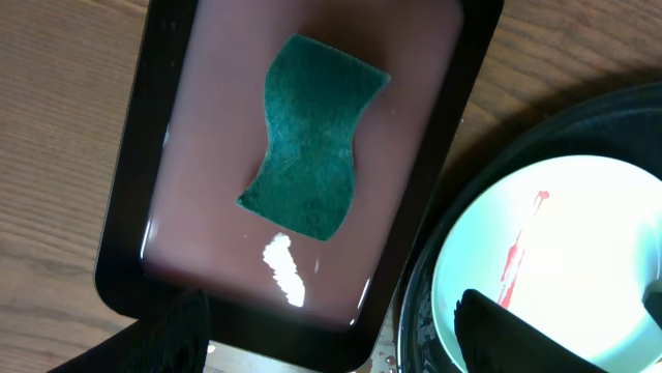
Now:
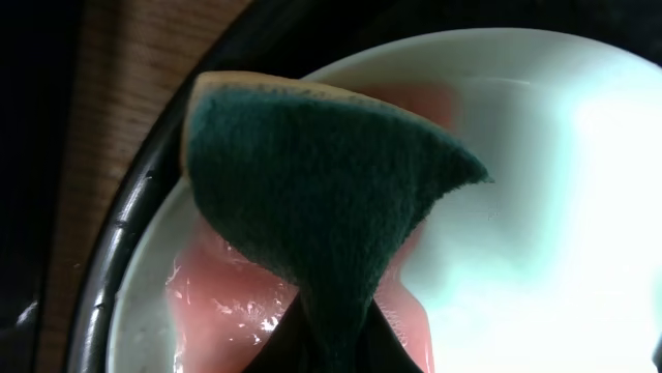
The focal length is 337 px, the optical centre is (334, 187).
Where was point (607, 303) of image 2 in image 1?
[623, 270]
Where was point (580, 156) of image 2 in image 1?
[606, 204]
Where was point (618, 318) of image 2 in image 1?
[628, 278]
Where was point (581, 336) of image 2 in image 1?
[611, 286]
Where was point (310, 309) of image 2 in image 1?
on the gripper
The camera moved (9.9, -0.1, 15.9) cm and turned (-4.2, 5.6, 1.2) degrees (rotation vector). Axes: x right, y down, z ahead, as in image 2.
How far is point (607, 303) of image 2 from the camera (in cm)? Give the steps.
In image 1: (623, 270)
Lens distortion: small
With the camera's turn undone = (623, 270) rotated by (4.2, -5.6, -1.2) degrees = (568, 234)
Parallax in y = 234 - 303 = -69 px
Pixels from centre = 234 - 187 = 47 px
Depth = (focal length * move down - pixels from centre * move ahead) / parallax = (337 * (-0.1) - 47 * 15.9) / (-69) = (-33.7 - 747.3) / (-69) = -781 / (-69) = 11.3 cm
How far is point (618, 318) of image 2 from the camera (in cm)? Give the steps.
In image 1: (628, 278)
Lens distortion: small
With the camera's turn undone = (628, 278) rotated by (4.2, -5.6, -1.2) degrees = (572, 241)
Parallax in y = 241 - 318 = -77 px
Pixels from centre = 241 - 187 = 54 px
Depth = (focal length * move down - pixels from centre * move ahead) / parallax = (337 * (-0.1) - 54 * 15.9) / (-77) = (-33.7 - 858.6) / (-77) = -892.3 / (-77) = 11.6 cm
